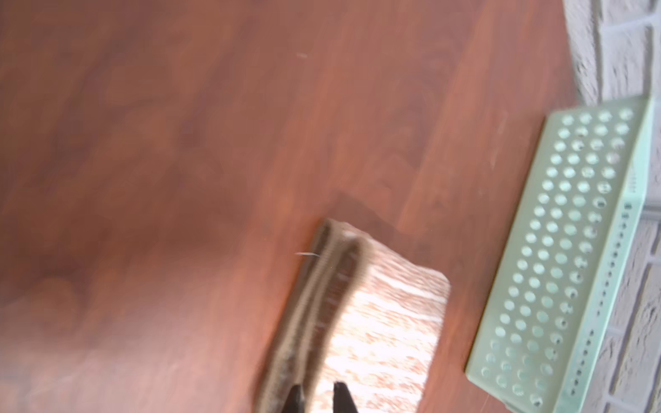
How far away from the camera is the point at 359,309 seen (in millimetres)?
146

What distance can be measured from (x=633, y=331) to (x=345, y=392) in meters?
0.769

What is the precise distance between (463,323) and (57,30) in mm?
343

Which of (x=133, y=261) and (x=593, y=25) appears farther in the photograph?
(x=593, y=25)

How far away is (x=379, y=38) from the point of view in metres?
0.166

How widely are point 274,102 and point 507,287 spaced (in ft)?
1.009

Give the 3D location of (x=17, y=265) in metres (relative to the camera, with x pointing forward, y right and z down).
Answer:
(0.082, -0.096, 0.017)

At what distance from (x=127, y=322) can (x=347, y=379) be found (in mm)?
112

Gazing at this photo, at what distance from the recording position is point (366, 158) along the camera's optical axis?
172 millimetres

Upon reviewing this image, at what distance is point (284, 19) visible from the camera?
0.424ft

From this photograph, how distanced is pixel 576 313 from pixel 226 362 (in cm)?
30.6

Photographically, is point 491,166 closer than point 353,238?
No

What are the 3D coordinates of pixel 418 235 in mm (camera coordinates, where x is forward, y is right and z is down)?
(218, 67, 22)

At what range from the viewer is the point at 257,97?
0.125m

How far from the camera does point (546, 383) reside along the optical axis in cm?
25.5

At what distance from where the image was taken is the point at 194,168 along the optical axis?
11.2 cm

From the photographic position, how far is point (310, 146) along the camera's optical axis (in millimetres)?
146

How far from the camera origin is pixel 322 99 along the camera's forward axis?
147 millimetres

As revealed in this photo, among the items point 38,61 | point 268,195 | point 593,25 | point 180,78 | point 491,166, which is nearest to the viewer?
point 38,61

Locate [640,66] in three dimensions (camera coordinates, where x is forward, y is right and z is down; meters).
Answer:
(0.397, 0.404, -0.170)

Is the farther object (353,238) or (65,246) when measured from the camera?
(353,238)

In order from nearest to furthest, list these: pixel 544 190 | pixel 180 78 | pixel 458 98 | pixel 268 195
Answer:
pixel 180 78 → pixel 268 195 → pixel 458 98 → pixel 544 190

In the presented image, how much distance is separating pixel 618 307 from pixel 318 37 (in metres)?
0.780
